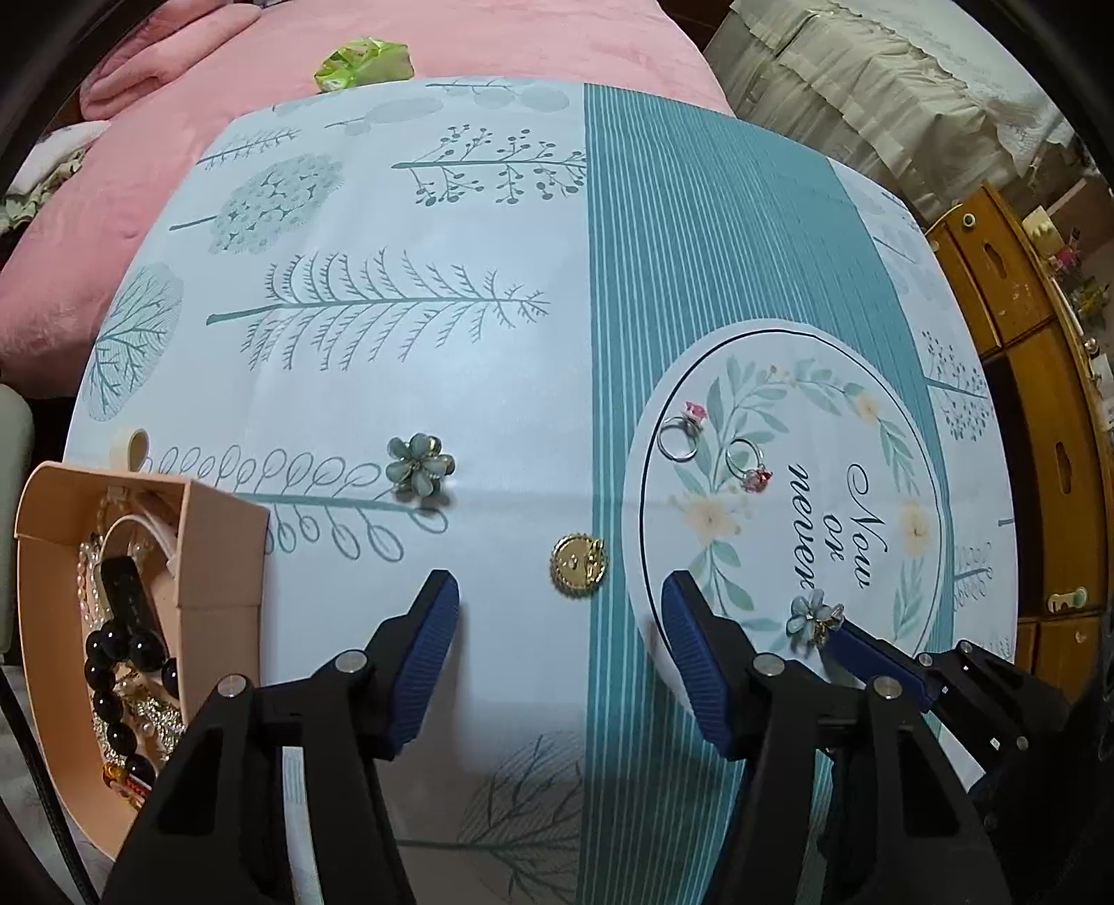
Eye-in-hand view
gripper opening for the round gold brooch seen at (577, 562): 0.8 inches
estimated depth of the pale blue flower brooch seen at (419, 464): 5.1 inches
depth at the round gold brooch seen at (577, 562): 5.5 inches
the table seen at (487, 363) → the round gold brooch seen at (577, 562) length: 3.1 inches
